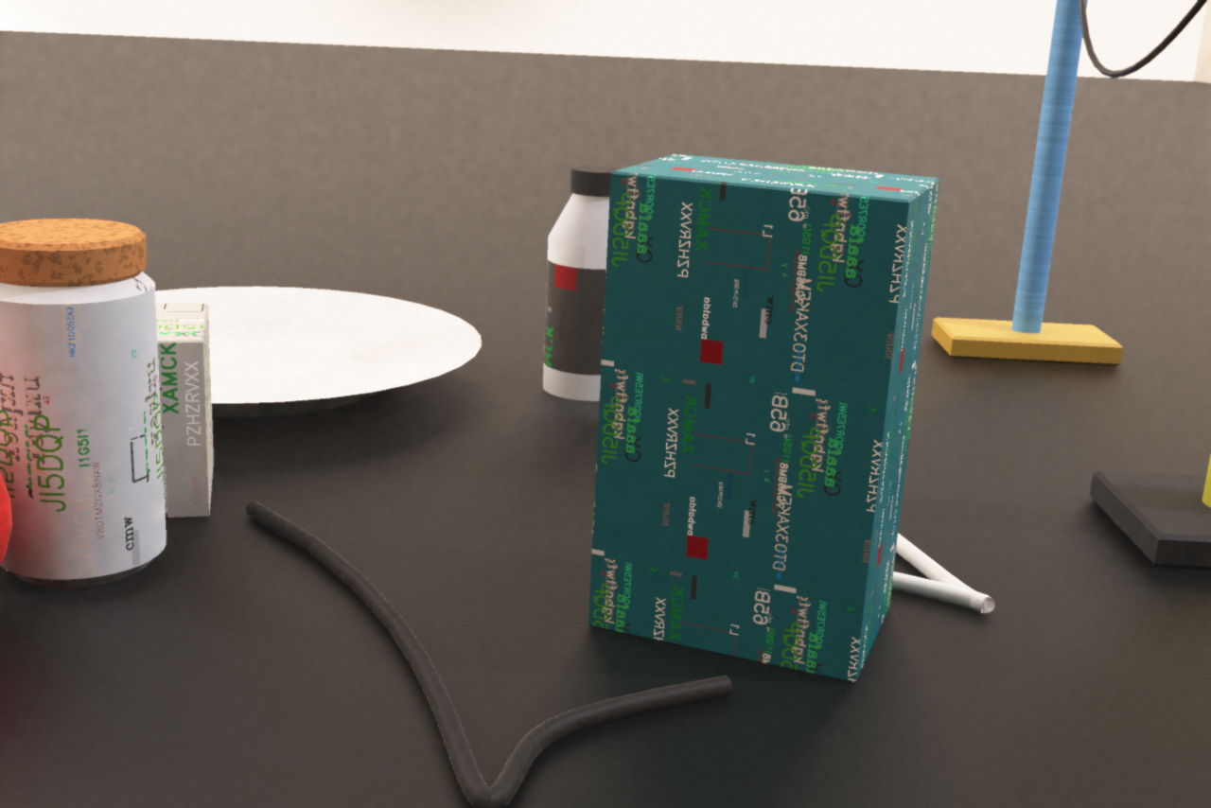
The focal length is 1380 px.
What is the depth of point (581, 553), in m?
0.564
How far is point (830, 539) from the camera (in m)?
0.458
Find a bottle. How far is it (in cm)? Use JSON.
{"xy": [577, 288], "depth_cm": 75.8}
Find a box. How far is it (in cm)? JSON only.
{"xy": [757, 405], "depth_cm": 45.5}
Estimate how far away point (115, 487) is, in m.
0.501
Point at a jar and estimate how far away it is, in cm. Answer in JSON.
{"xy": [79, 402], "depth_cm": 48.5}
